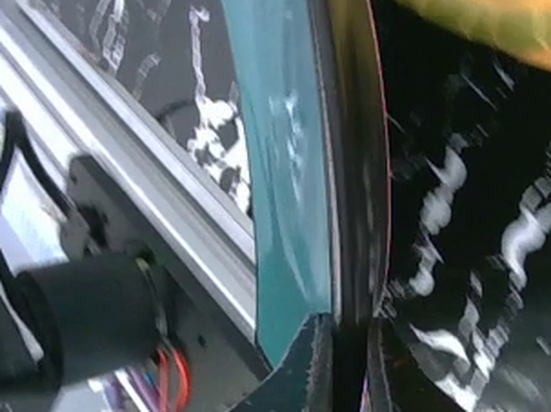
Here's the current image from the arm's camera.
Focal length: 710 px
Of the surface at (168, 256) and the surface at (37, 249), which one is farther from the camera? From the camera's viewpoint, the farther of the surface at (37, 249) and the surface at (168, 256) is the surface at (37, 249).
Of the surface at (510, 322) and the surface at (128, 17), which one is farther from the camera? From the camera's viewpoint, the farther of the surface at (128, 17) and the surface at (510, 322) is the surface at (128, 17).
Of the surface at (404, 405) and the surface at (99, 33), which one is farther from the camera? From the camera's viewpoint, the farther of the surface at (99, 33) and the surface at (404, 405) is the surface at (99, 33).
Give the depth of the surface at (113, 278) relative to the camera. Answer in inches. Looking through the camera, the surface at (113, 278) is about 14.0 inches away.
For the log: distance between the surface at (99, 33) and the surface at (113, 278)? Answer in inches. Taking depth into account, the surface at (99, 33) and the surface at (113, 278) are 5.5 inches apart.
